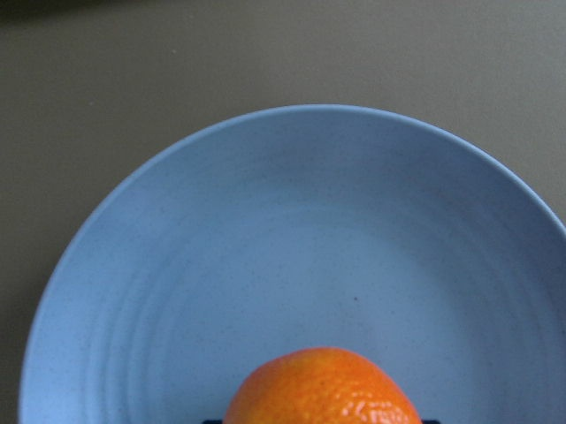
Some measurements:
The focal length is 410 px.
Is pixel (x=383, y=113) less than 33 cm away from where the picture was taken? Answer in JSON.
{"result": true}
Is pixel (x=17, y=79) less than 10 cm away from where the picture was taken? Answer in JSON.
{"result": false}
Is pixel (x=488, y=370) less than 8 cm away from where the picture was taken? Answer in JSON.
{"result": false}
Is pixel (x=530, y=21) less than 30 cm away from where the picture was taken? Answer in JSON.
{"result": true}
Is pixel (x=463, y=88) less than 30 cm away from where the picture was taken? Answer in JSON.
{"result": true}
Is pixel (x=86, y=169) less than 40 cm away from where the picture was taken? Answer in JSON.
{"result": true}
